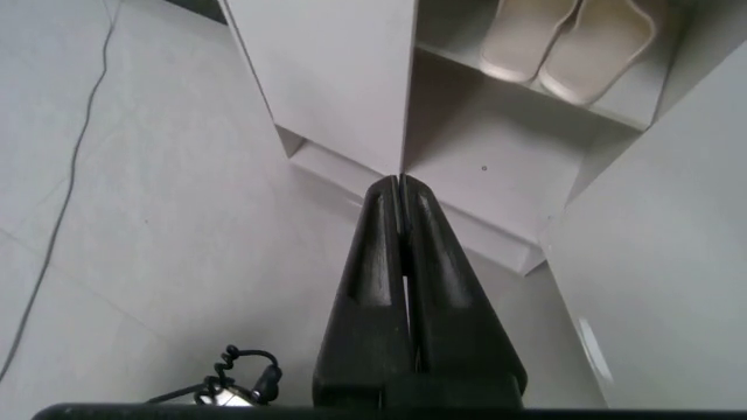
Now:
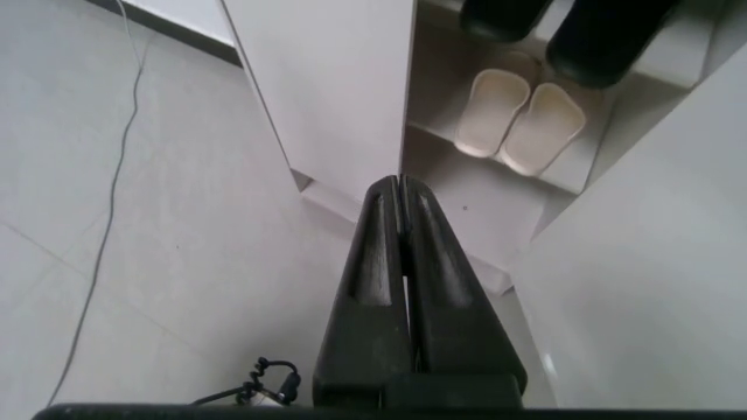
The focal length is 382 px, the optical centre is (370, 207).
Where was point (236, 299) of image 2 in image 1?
[211, 280]
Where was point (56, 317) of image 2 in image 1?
[0, 301]
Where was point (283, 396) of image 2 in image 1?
[257, 394]
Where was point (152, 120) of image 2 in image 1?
[123, 81]
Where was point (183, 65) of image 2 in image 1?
[160, 22]
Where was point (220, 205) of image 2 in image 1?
[196, 174]
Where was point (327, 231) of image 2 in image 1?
[319, 202]
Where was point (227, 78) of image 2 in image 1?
[209, 37]
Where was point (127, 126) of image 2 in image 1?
[95, 88]
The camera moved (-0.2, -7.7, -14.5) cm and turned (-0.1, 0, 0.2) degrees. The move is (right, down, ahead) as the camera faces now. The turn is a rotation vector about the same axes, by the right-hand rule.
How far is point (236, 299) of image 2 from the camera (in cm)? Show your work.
In image 1: (211, 280)
Lens distortion: small
Corrected for the turn = (211, 280) rotated by (0.1, 0, -0.2) degrees = (211, 280)
Shift in x = 211 - 236 = -25 px
Pixels from centre = 211 - 370 = -159 px
Depth = (focal length * move right - pixels from centre * move ahead) / shift = (382 * (-0.2) - (-159) * (-14.5)) / (-25) = (-76.4 - 2305.5) / (-25) = -2381.9 / (-25) = 95.3 cm
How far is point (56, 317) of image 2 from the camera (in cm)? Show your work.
In image 1: (0, 301)
Lens distortion: small
Corrected for the turn = (0, 301) rotated by (0.1, 0, -0.2) degrees = (0, 302)
Shift in x = 0 - 56 = -56 px
Pixels from centre = 0 - 370 = -370 px
Depth = (focal length * move right - pixels from centre * move ahead) / shift = (382 * (-0.2) - (-370) * (-14.5)) / (-56) = (-76.4 - 5365) / (-56) = -5441.4 / (-56) = 97.2 cm
